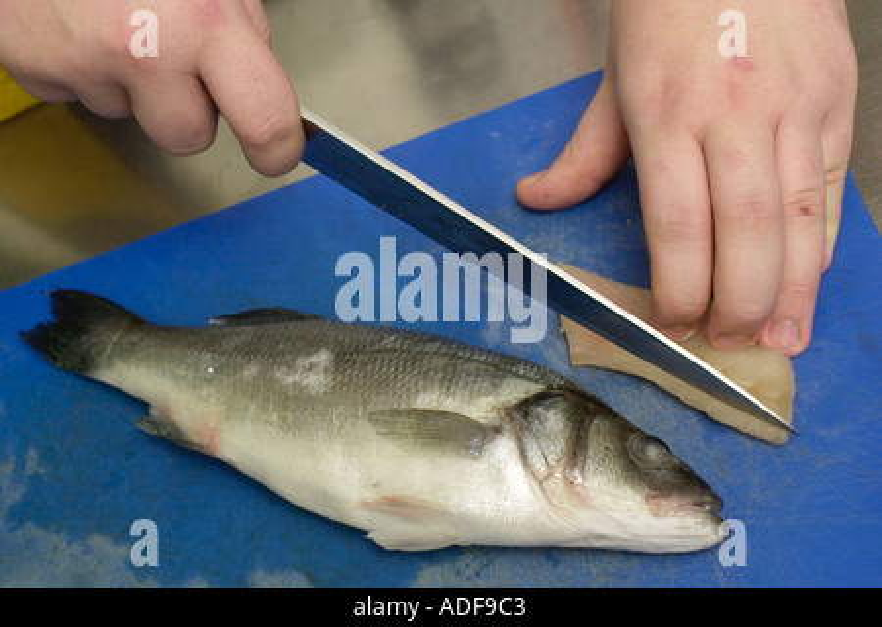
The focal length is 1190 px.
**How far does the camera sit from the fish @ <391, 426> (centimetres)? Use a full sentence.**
From the lens, the fish @ <391, 426> is about 42.1 centimetres away.

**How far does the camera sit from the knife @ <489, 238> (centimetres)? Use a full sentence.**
From the lens, the knife @ <489, 238> is about 42.8 centimetres away.

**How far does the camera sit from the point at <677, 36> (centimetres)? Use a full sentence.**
From the lens, the point at <677, 36> is about 44.5 centimetres away.

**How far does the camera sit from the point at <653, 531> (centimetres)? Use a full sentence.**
From the lens, the point at <653, 531> is about 41.0 centimetres away.

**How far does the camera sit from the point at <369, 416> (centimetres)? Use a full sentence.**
From the lens, the point at <369, 416> is about 42.4 centimetres away.

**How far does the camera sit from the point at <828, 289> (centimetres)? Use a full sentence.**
From the lens, the point at <828, 289> is about 47.3 centimetres away.

